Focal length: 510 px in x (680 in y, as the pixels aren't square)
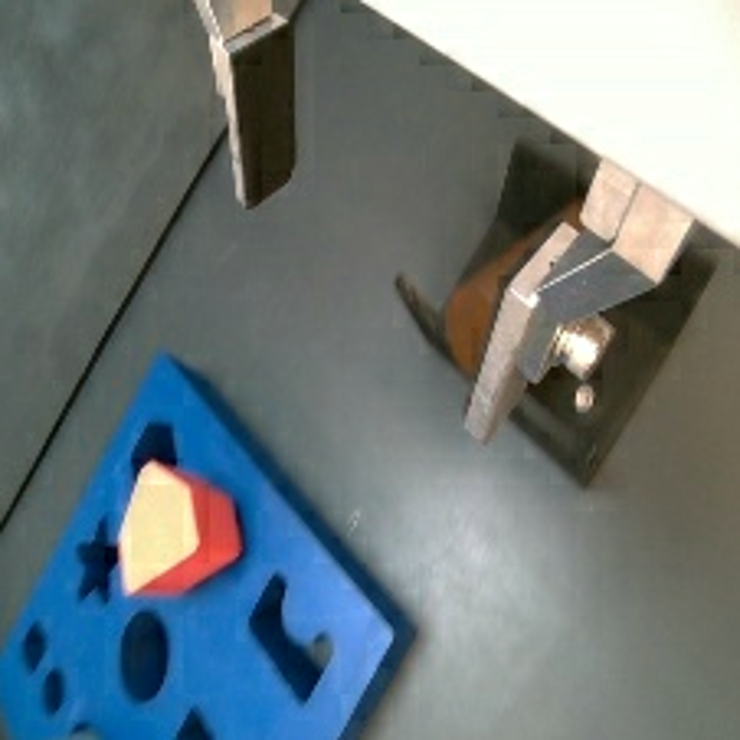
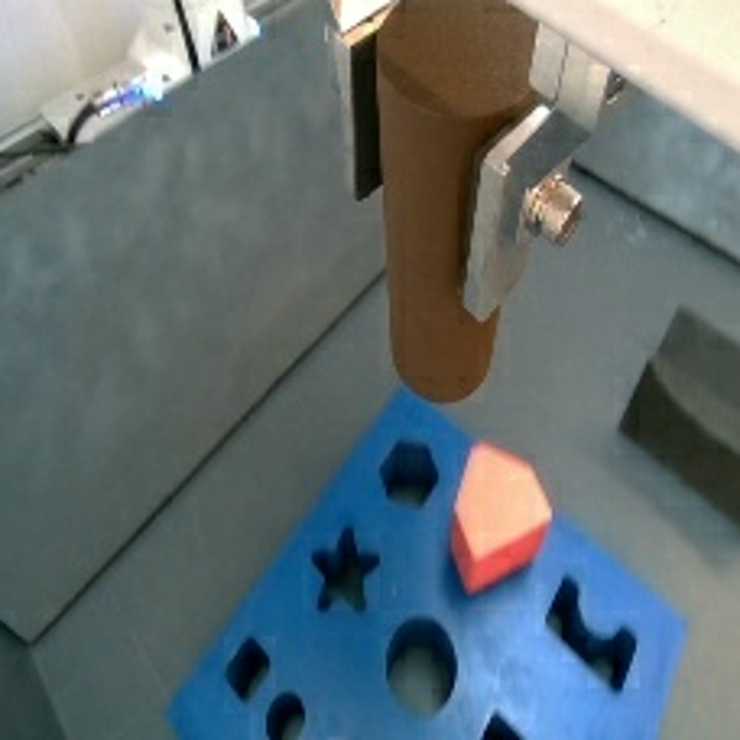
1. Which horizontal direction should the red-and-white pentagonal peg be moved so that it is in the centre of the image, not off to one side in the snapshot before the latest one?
right
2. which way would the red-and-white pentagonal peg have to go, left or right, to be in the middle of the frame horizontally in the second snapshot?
left
